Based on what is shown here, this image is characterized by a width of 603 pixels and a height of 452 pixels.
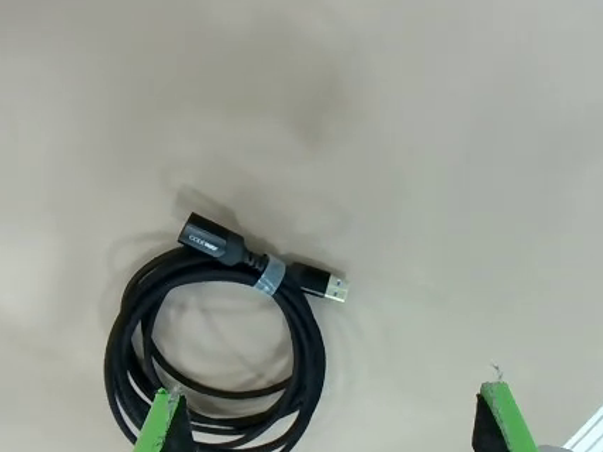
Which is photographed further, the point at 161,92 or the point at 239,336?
the point at 239,336

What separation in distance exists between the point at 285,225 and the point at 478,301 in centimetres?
12.6

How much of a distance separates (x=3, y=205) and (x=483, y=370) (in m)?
0.314

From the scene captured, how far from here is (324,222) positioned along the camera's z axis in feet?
0.907

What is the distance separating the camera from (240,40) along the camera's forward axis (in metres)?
0.248

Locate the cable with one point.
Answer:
(218, 360)

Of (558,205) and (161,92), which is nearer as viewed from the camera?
(161,92)

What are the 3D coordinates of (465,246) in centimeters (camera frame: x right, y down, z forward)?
(9.5, 1.1, 28.7)

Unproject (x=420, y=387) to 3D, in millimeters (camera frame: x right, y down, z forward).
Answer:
(76, 103, 310)

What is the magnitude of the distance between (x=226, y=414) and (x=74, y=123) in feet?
0.640

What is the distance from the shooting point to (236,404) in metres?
0.302

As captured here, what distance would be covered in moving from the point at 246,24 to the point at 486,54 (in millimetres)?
129

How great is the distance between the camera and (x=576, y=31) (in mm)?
257

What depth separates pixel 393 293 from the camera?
0.291m

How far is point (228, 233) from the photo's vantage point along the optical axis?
0.826ft

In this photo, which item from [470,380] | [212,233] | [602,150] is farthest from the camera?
[470,380]

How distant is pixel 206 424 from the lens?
292 millimetres

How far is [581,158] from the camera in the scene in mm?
278
